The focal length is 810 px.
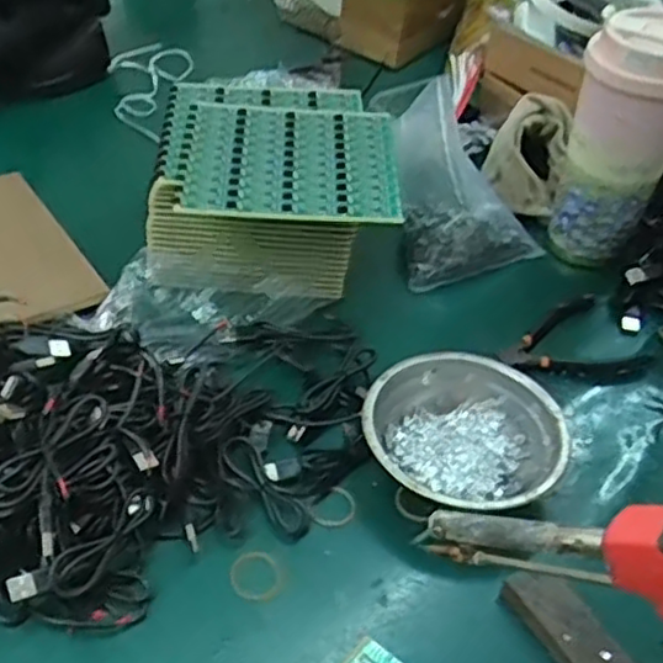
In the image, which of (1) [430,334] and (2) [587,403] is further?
(1) [430,334]

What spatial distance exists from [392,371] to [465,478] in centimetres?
8.4

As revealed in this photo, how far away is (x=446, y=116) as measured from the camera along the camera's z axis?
2.164 ft

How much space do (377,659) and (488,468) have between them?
5.87 inches

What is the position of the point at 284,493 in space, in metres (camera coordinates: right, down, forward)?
(-0.030, 0.101, 0.499)

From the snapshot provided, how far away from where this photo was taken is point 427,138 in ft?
2.205

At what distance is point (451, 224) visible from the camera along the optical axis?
0.659 metres

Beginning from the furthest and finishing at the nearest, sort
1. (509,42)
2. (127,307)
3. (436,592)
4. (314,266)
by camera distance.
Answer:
(509,42), (314,266), (127,307), (436,592)

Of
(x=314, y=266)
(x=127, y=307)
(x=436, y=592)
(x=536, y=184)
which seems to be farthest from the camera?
(x=536, y=184)

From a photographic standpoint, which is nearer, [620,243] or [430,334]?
[620,243]

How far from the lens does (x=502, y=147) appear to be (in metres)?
0.703

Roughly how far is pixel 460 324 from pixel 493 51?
296 millimetres

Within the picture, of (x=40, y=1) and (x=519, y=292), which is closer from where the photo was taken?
(x=519, y=292)

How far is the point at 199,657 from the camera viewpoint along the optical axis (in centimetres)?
42.6

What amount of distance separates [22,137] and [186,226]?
1.090 feet

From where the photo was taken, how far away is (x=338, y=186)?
57.6cm

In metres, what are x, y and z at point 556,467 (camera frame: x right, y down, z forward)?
(0.136, 0.083, 0.492)

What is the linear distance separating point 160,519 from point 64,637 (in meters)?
0.086

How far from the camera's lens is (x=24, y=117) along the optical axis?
2.728 ft

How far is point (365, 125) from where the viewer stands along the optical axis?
0.642m

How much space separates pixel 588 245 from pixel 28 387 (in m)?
0.443

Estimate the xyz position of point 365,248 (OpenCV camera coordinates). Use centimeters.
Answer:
(3.0, -7.3, 72.5)

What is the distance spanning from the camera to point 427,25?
875mm
